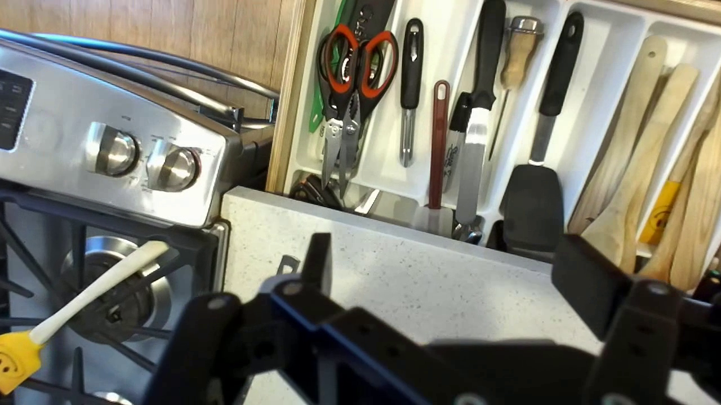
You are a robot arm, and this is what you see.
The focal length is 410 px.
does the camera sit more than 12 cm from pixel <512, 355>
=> No.
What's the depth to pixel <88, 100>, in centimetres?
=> Roughly 46.1 cm.
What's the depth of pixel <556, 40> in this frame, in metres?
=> Roughly 0.515 m.
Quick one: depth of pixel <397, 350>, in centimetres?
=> Roughly 8.5 cm.
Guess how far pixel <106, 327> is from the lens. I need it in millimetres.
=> Roughly 530 mm.
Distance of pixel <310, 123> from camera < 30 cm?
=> No.
